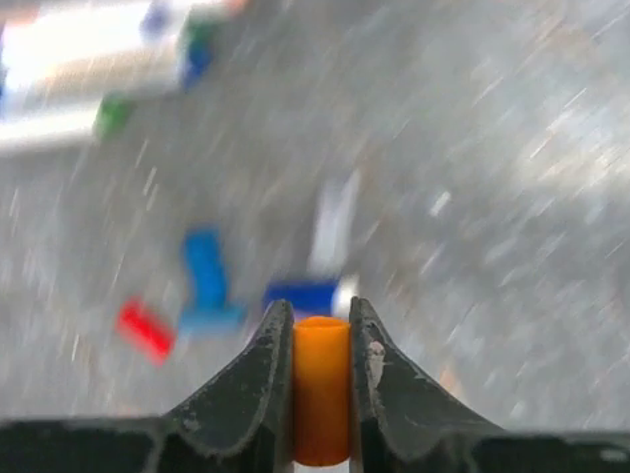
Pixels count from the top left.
Operator: What's the depth to the surface at (333, 453)?
a) 0.08 metres
b) 0.05 metres
c) 0.04 metres
d) 0.11 metres
Robot: d)
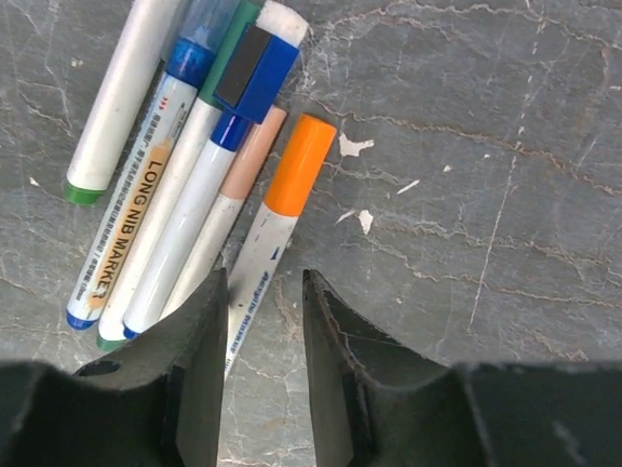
Operator: What's the depth to the surface at (363, 174)?
a) 0.11 metres
b) 0.15 metres
Robot: b)
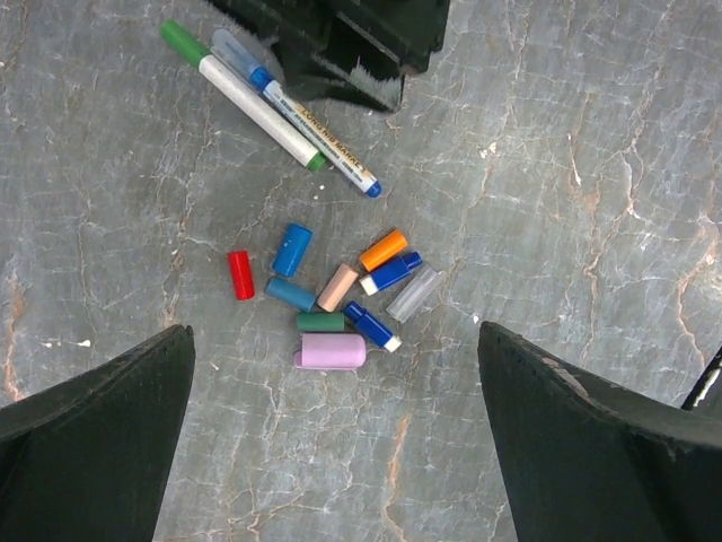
Operator: What's the depth to the surface at (538, 203)?
a) 0.32 metres
b) 0.16 metres
c) 0.08 metres
d) 0.65 metres
Robot: a)
